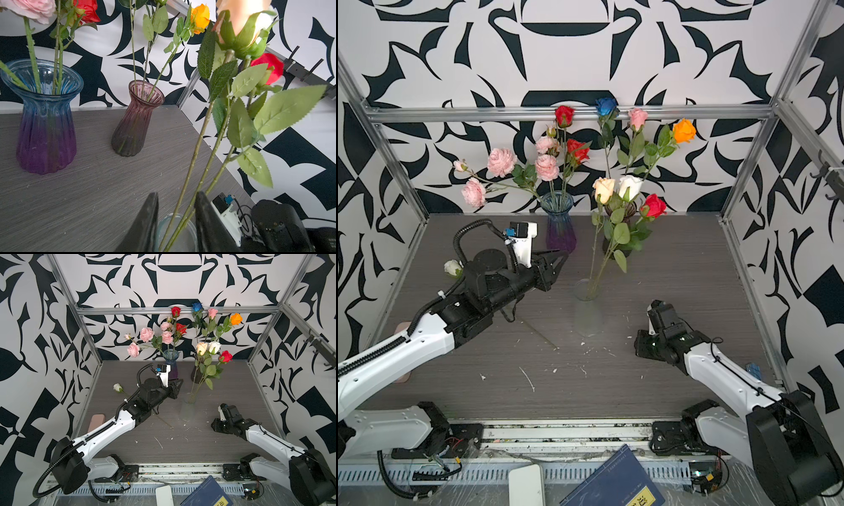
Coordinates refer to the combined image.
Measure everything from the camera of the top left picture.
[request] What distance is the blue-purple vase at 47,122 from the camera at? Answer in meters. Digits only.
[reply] 0.28
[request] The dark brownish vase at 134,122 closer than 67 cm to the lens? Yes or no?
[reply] yes
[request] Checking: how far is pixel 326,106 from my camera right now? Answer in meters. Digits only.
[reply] 0.44
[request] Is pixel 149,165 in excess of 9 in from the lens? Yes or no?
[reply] yes
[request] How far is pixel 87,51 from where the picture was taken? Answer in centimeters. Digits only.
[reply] 44
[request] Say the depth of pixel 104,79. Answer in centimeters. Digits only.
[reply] 52
